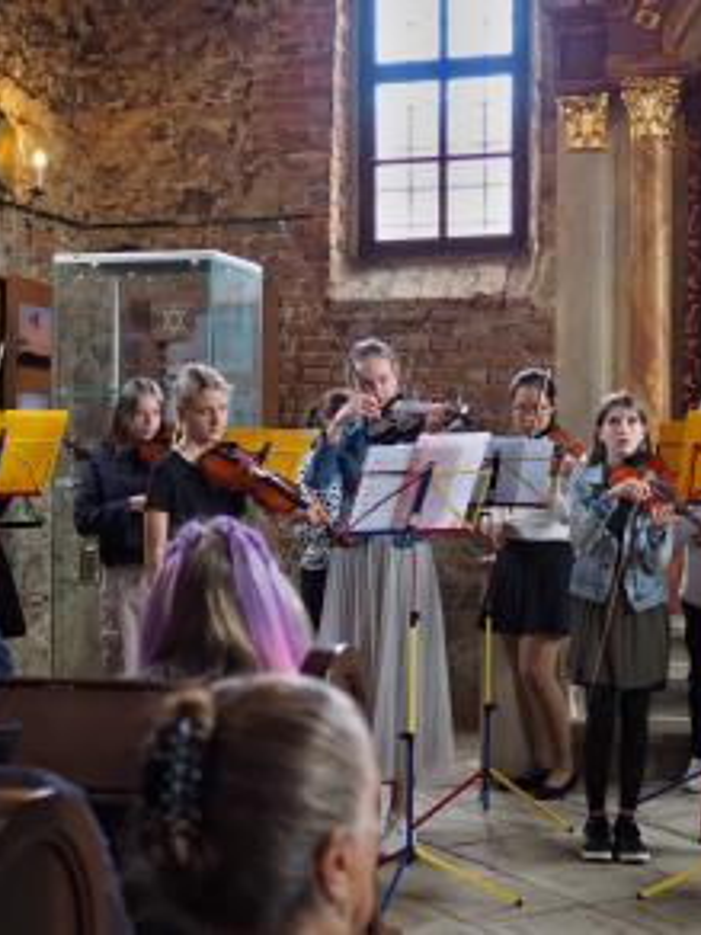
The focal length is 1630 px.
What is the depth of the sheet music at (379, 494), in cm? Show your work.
Edges: (379, 444), (379, 534)
Physical span ≈ 26.8 cm
Span in the image = 534 − 444 = 90 px
Depth = focal length × physical span ÷ span in the image = 1630 × 26.8 ÷ 90 = 485.4 cm
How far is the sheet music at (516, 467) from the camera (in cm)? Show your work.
Edges: (520, 435), (520, 507)
Physical span ≈ 23.5 cm
Span in the image = 507 − 435 = 72 px
Depth = focal length × physical span ÷ span in the image = 1630 × 23.5 ÷ 72 = 532.0 cm
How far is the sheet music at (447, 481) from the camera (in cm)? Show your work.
Edges: (451, 432), (451, 530)
Physical span ≈ 29.5 cm
Span in the image = 530 − 432 = 98 px
Depth = focal length × physical span ÷ span in the image = 1630 × 29.5 ÷ 98 = 490.7 cm
